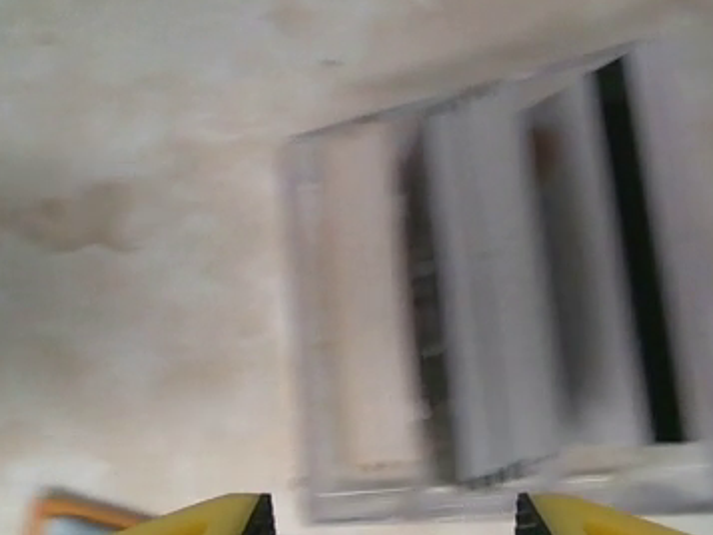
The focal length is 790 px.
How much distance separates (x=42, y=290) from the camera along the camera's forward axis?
0.967ft

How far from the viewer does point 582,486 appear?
0.225 meters

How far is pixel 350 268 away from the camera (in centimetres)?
19.5

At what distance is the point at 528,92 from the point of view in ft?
0.593

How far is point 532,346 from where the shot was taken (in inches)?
6.52

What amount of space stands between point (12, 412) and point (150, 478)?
63mm

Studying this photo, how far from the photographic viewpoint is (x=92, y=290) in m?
0.287

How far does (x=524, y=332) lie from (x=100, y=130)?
19.6 cm

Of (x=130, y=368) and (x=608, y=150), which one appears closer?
(x=608, y=150)

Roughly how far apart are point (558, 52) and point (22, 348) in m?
0.216

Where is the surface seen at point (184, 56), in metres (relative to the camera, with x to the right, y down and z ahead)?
(-0.063, -0.078, 0.289)

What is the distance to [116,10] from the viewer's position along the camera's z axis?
0.995 ft

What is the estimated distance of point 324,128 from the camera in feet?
0.875

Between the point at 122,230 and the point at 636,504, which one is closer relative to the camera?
the point at 636,504

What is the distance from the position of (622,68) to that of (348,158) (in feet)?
0.229

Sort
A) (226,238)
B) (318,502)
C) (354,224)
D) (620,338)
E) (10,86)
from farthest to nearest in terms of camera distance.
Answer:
(10,86), (226,238), (318,502), (354,224), (620,338)

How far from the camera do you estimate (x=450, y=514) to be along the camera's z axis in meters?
0.234

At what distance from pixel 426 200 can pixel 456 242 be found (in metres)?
0.014

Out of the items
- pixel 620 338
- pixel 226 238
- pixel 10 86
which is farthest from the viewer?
pixel 10 86

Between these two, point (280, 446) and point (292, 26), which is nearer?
point (280, 446)

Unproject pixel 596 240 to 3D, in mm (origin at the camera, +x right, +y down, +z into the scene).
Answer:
(52, -6, 169)

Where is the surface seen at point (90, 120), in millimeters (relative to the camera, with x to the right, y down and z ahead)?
(-100, -56, 299)
